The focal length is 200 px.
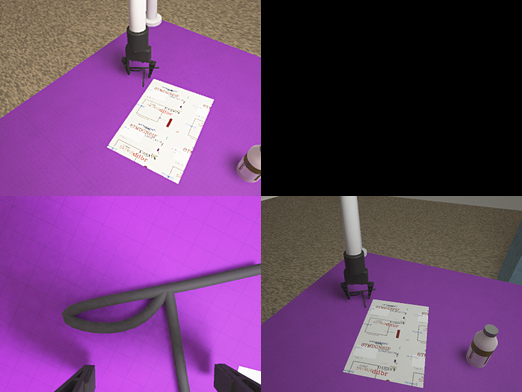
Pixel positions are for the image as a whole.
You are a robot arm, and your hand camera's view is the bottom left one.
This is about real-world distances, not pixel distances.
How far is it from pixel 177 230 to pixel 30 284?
9.2 centimetres

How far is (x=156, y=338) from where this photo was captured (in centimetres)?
11.8

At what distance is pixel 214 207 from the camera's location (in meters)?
0.11

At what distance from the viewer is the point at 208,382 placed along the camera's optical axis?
0.12m

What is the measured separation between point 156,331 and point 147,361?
0.063 feet

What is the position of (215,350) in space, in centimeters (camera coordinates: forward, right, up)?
(11.8, 5.2, -3.4)

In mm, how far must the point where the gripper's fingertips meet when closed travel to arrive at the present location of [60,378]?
59

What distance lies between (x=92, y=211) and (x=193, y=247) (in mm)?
62

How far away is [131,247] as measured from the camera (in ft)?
0.37

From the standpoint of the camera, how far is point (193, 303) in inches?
4.56

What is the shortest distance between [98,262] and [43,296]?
39 mm

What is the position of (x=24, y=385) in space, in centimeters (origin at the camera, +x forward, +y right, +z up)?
(12.2, -6.6, -5.7)

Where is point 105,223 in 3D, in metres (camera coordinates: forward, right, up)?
(0.112, -0.014, 0.041)

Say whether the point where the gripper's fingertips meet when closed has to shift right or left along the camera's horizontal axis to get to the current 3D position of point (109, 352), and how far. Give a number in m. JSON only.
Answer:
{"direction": "left", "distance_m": 0.026}

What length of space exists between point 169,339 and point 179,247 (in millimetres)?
55

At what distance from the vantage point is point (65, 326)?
11.8 centimetres

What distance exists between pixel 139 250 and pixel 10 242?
7.6 cm

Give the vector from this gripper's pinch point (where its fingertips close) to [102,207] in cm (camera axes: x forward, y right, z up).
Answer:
(0.0, -3.0, 9.6)

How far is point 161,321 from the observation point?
117mm

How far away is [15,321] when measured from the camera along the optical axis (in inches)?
4.67

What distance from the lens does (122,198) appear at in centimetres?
11.1
